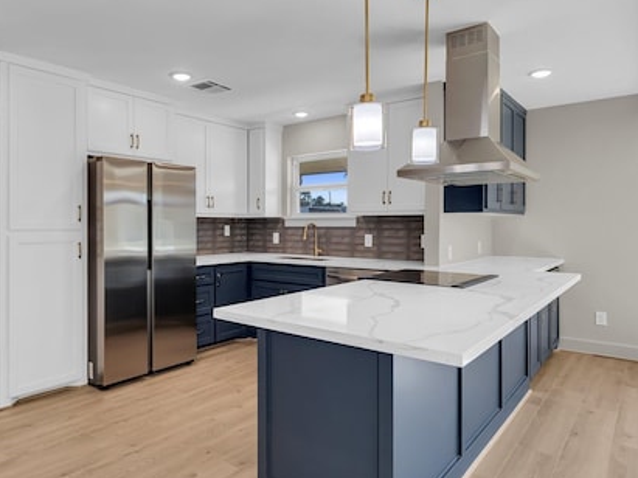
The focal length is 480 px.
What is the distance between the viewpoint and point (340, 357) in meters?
1.78

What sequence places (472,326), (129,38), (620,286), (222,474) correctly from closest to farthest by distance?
(472,326) → (222,474) → (129,38) → (620,286)

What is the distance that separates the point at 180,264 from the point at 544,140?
358 centimetres

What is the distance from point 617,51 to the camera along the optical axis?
10.9 feet

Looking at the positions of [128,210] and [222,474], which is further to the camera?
[128,210]

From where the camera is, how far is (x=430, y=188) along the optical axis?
3998 millimetres

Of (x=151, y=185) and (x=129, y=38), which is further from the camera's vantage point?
(x=151, y=185)

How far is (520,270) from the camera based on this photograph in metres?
3.54

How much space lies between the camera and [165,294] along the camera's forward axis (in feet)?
12.3

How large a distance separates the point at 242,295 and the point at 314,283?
2.78ft

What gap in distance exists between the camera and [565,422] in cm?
308

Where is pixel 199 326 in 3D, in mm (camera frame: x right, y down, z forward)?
(-1124, 818, 4343)

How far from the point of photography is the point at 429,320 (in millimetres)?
1699

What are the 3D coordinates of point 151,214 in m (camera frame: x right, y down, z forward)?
(-1.32, -0.19, 3.62)

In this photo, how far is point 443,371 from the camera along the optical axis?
2.04m

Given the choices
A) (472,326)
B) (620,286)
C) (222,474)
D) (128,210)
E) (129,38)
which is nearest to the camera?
(472,326)

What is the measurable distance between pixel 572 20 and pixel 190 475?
10.2 ft

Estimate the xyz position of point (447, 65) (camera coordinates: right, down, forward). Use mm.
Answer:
(736, -1010, 2909)

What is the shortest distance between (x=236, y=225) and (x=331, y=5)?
11.2ft

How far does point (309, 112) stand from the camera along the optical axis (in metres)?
4.78

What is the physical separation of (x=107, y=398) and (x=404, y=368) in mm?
2389

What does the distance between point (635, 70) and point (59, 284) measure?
14.4ft

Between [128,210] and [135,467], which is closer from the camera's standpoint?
[135,467]
